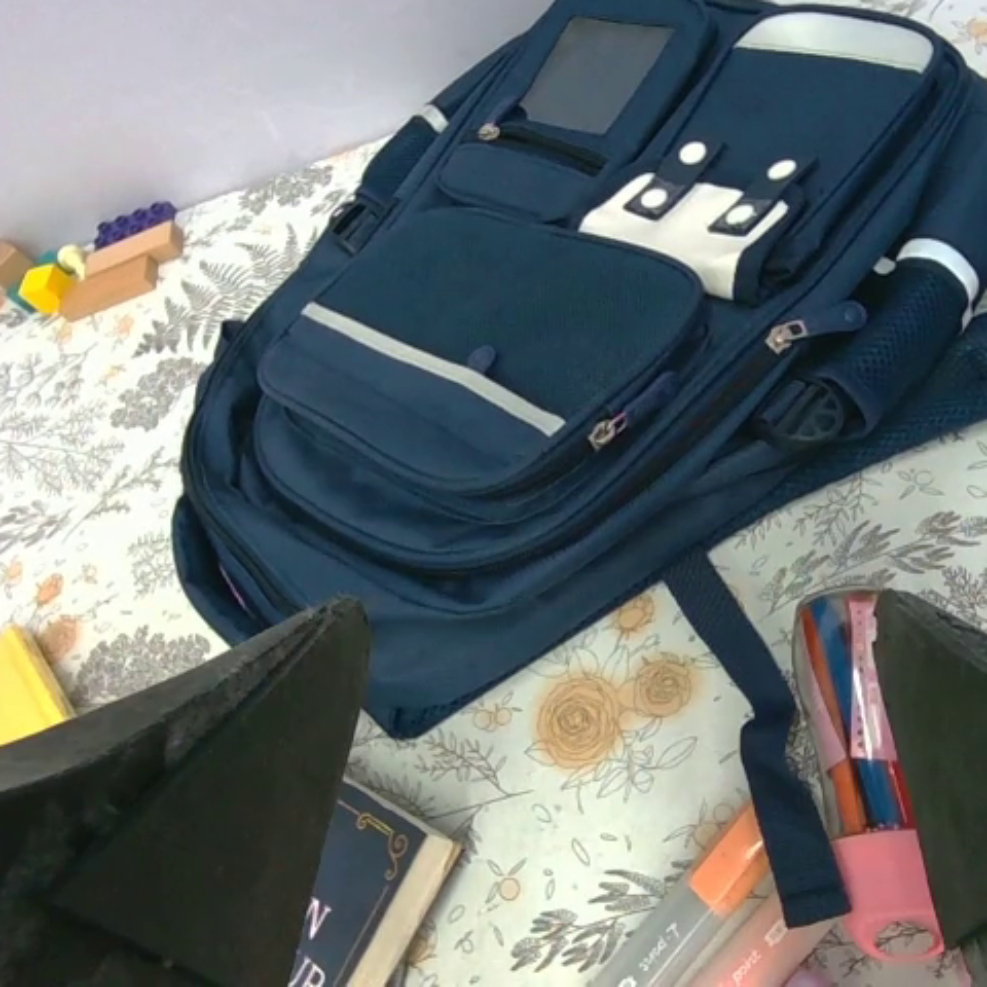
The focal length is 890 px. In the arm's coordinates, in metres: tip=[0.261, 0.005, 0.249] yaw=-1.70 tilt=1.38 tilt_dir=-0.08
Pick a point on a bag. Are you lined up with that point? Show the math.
Bag: pixel (611, 327)
Where the gripper would land if lowered straight down: (789, 817)
Gap right in the picture ≈ -0.050 m
Gap up in the picture ≈ 0.195 m
Picture right, in the arm's axes = (cos(yaw), sin(yaw)) = (cos(-1.70), sin(-1.70)) = (-0.129, -0.992)
Picture up, in the arm's axes = (-sin(yaw), cos(yaw)) = (0.992, -0.129)
Move = gap right · picture right + gap up · picture up = -0.050 · (-0.129, -0.992) + 0.195 · (0.992, -0.129) = (0.200, 0.024) m
Target = tip + move = (0.261, 0.005) + (0.200, 0.024) = (0.461, 0.029) m
Distance to move = √(0.200² + 0.024²) = 0.201 m
Lined up (within 0.02 m)? 0.201 ≥ 0.02, so no
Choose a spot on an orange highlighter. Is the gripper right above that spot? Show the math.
Orange highlighter: pixel (696, 905)
Where the gripper would land if lowered straight down: (789, 817)
Gap right in the picture ≈ -0.041 m
Gap up in the picture ≈ -0.027 m
Picture right, in the arm's axes = (cos(yaw), sin(yaw)) = (cos(-1.70), sin(-1.70)) = (-0.129, -0.992)
Picture up, in the arm's axes = (-sin(yaw), cos(yaw)) = (0.992, -0.129)
Move = gap right · picture right + gap up · picture up = -0.041 · (-0.129, -0.992) + (-0.027) · (0.992, -0.129) = (-0.021, 0.044) m
Target = tip + move = (0.261, 0.005) + (-0.021, 0.044) = (0.240, 0.049) m
Distance to move = √((-0.021)² + 0.044²) = 0.049 m
Lined up (within 0.02 m)? 0.049 ≥ 0.02, so no
